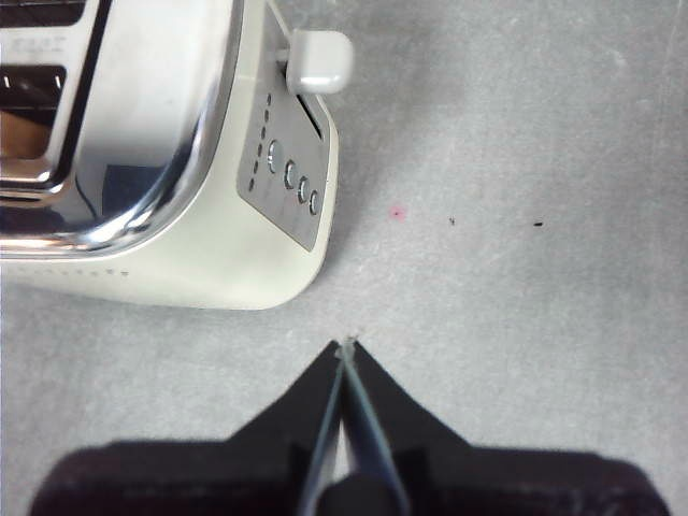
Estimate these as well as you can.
the lever at (320, 60) left or right of hand:
left
Cam-frame gripper up/down to face the lever at (320, 60):
up
end effector to the lever at (320, 60) axial:
4.4 inches
